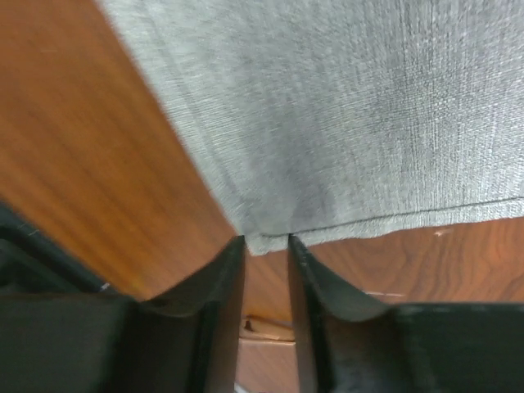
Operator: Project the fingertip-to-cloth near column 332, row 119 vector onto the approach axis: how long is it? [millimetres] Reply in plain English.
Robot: Along where the gripper points, the separation between its tips and the cloth is 11 mm.
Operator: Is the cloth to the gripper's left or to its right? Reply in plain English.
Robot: To line up with the cloth, the gripper must shift right.
